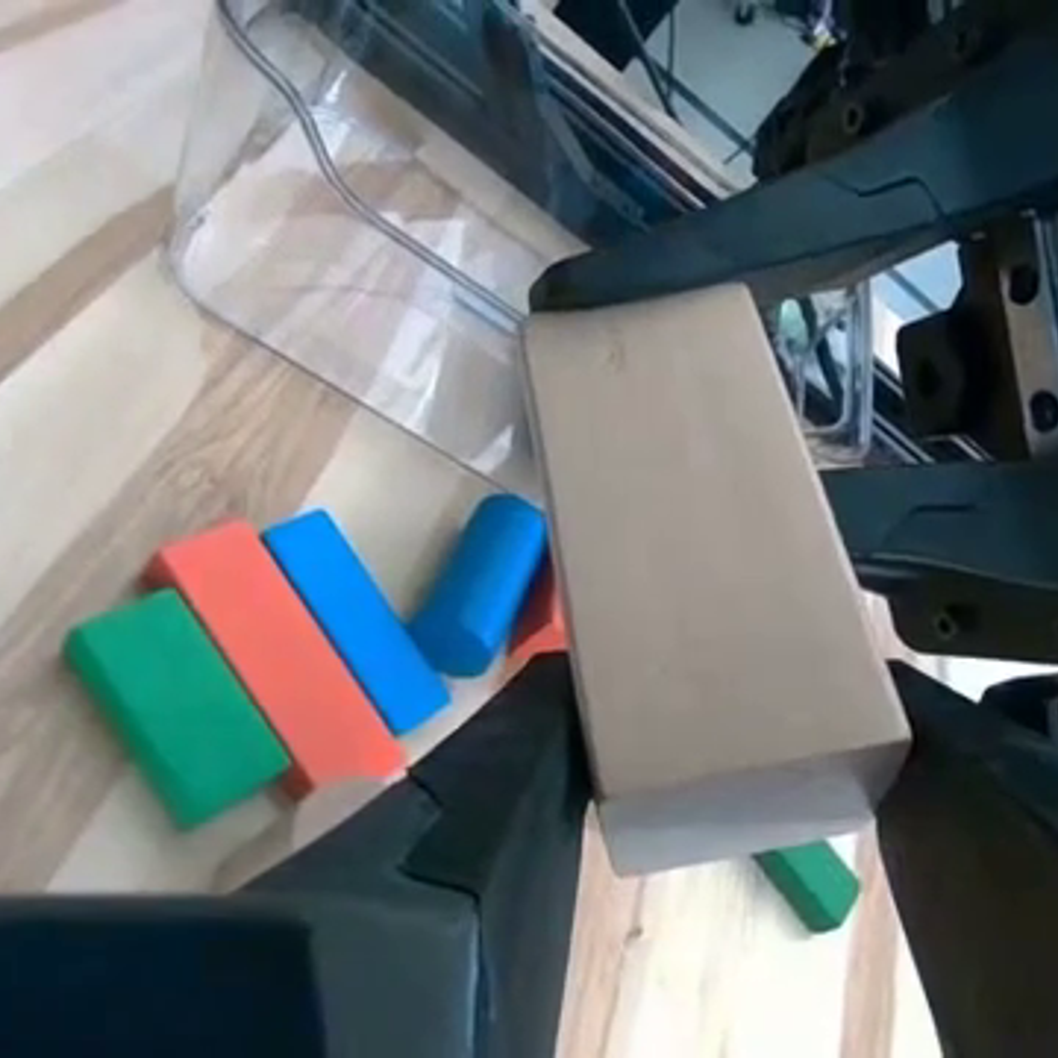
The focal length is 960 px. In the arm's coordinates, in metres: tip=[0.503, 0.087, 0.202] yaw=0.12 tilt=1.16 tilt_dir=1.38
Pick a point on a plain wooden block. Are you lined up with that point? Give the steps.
Plain wooden block: pixel (706, 574)
Where the gripper would land if lowered straight down: (730, 696)
Offset right in the image: about -0.013 m
Offset up in the image: about 0.004 m
Image right, in the arm's axes = (cos(yaw), sin(yaw)) = (cos(0.12), sin(0.12)) = (0.993, 0.120)
Image up, in the arm's axes = (-sin(yaw), cos(yaw)) = (-0.120, 0.993)
Move = offset right * image right + offset up * image up = -0.013 * (0.993, 0.120) + 0.004 * (-0.120, 0.993) = (-0.013, 0.002) m
Goal = tip + move = (0.503, 0.087) + (-0.013, 0.002) = (0.490, 0.089) m
Length of the move = sqrt((-0.013)^2 + 0.002^2) = 0.013 m
Lined up (within 0.02 m)? 0.013 < 0.02, so yes
